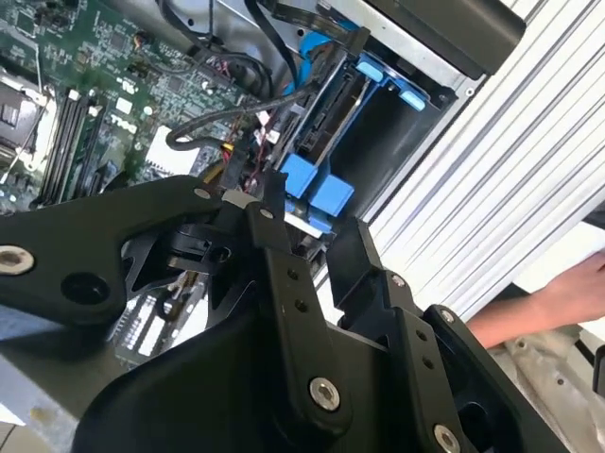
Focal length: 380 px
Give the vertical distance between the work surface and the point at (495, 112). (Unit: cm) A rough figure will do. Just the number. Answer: 0
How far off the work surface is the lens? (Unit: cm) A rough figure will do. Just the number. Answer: 39
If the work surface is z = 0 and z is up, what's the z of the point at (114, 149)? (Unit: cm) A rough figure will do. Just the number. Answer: 2
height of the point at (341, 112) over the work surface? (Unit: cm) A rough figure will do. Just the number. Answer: 14
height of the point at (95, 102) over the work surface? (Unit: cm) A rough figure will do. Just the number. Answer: 2
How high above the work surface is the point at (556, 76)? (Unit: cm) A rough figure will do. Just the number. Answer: 0
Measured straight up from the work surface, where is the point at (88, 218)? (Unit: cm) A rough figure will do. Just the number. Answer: 32
